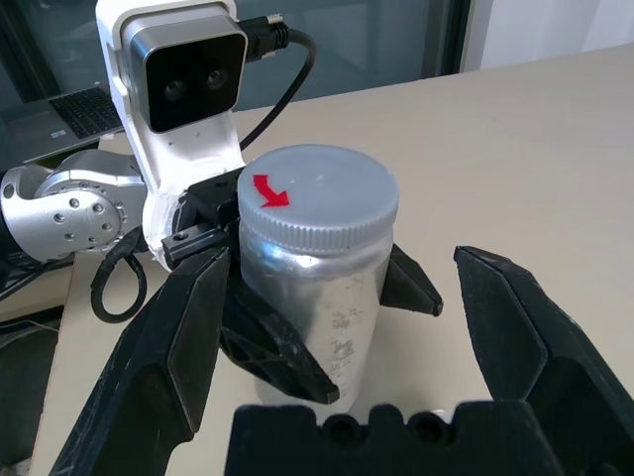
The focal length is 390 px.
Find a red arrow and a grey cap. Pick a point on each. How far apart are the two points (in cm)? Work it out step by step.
Red arrow: at (273, 198), depth ≈ 12.9 cm
Grey cap: at (322, 198), depth ≈ 13.1 cm
Offset across the image ≈ 1.6 cm
Depth offset = 13.1 - 12.9 = 0.2 cm
Distance = √(offset across the image² + depth offset²) = √(1.6² + 0.2²) = 1.6 cm
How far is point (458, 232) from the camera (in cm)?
38.7
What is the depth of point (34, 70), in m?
1.036
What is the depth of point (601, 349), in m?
0.269
